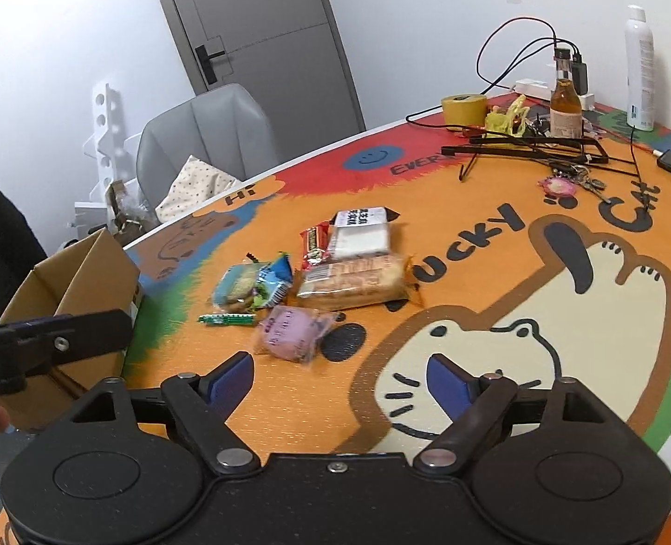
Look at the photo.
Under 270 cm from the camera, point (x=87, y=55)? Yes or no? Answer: yes
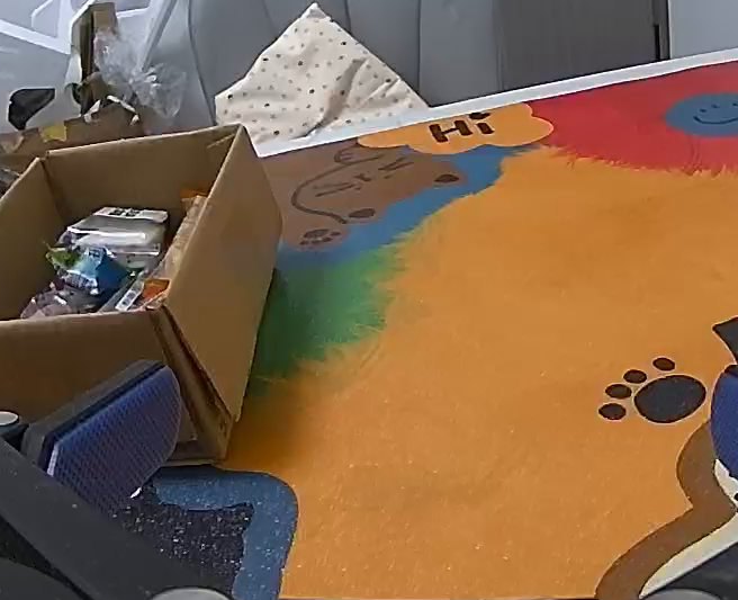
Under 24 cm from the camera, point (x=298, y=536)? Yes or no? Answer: no
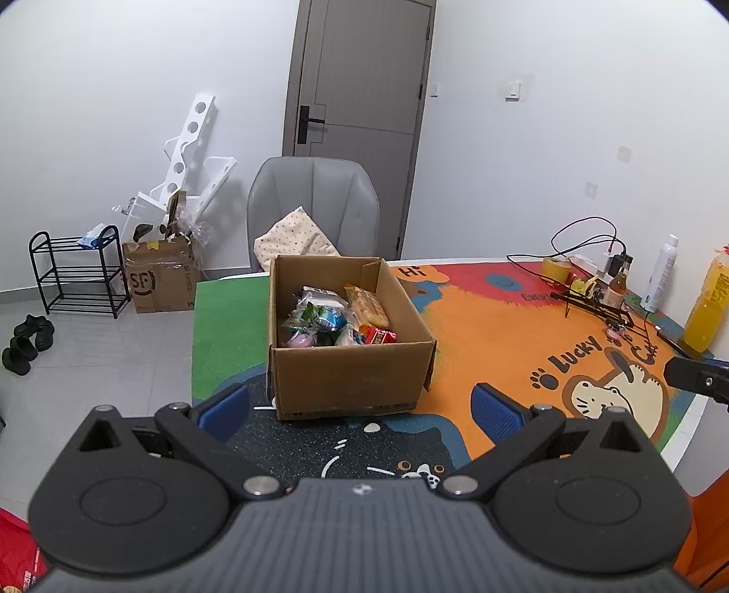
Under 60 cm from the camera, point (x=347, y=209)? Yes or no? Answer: no
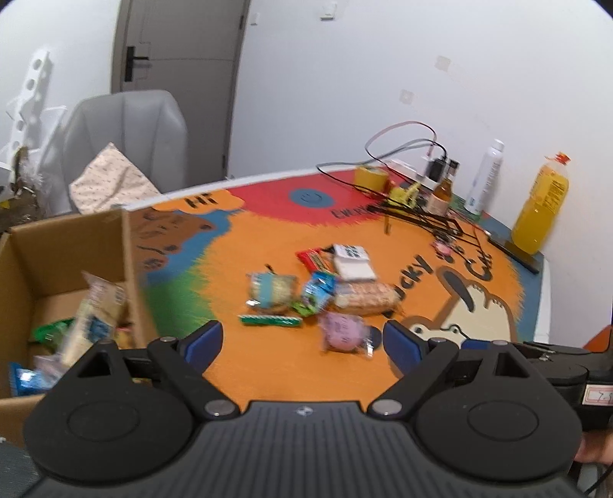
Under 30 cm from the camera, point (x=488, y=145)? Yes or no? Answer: no
